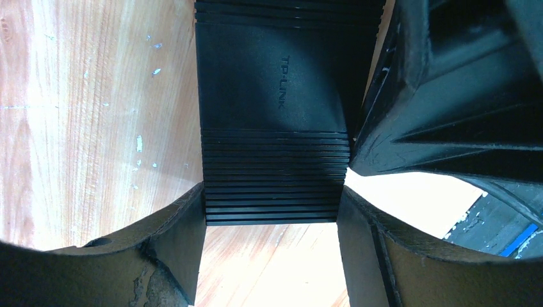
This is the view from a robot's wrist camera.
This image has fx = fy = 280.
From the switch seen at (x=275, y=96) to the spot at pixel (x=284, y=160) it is 28 millimeters.
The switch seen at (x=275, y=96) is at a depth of 105 millimeters.
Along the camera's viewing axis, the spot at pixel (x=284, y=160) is 119 millimeters out.
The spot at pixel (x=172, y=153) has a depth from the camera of 141 millimeters.
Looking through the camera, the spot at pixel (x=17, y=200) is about 143 millimeters away.
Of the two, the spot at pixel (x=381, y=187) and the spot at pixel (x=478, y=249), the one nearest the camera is the spot at pixel (x=381, y=187).
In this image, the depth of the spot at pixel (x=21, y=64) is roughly 113 millimeters.
